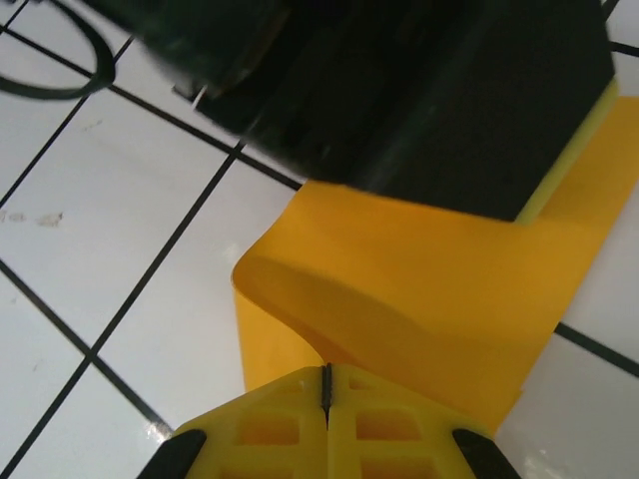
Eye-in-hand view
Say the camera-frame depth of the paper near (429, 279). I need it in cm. About 13.1 cm
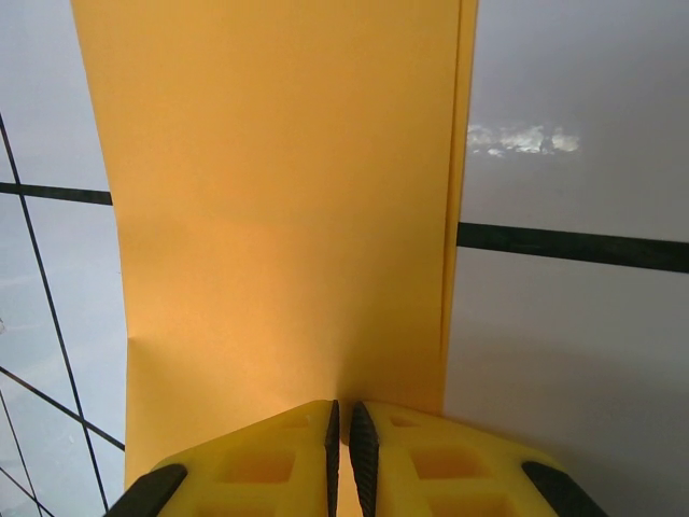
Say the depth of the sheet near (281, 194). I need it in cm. About 8.5 cm
